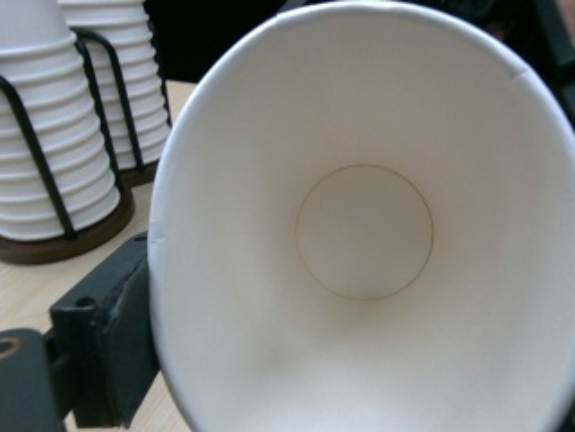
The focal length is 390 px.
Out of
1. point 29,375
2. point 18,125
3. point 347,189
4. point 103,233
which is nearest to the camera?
point 29,375

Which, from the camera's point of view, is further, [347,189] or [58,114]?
[58,114]

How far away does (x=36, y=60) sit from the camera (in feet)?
0.748

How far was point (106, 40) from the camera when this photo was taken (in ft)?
0.965

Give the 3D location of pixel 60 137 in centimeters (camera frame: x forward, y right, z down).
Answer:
(25.0, -14.2, -4.9)

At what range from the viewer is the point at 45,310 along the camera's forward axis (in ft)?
0.794

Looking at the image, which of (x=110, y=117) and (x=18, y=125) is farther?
(x=110, y=117)

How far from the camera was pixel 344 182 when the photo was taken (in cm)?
12.1

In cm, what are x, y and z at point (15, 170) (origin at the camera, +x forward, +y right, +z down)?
(24.6, -16.6, -2.8)

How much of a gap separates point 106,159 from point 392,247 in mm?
244

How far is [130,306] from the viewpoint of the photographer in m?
0.071

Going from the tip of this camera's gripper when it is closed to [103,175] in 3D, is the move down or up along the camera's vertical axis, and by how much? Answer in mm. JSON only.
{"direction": "up", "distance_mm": 37}

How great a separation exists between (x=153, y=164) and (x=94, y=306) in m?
0.320

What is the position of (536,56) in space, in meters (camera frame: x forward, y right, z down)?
(0.122, 0.081, -0.052)

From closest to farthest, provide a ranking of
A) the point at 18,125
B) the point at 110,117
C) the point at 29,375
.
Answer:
the point at 29,375 → the point at 18,125 → the point at 110,117

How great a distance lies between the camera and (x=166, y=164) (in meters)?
0.079

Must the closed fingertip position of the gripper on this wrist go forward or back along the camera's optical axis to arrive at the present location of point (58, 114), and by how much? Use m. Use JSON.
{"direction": "forward", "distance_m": 0.133}

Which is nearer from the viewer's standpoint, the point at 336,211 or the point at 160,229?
the point at 160,229

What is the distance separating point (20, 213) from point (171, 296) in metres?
0.239

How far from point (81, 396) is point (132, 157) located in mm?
317

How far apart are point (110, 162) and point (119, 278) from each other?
266 millimetres

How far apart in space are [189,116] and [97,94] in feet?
0.823

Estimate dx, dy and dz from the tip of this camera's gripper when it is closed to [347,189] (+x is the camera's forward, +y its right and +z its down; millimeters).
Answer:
(10, 4, -16)

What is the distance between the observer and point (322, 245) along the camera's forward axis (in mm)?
130

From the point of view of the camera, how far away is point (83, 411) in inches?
2.59

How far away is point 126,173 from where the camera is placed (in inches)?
13.95

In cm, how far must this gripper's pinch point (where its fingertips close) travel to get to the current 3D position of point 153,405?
13.9
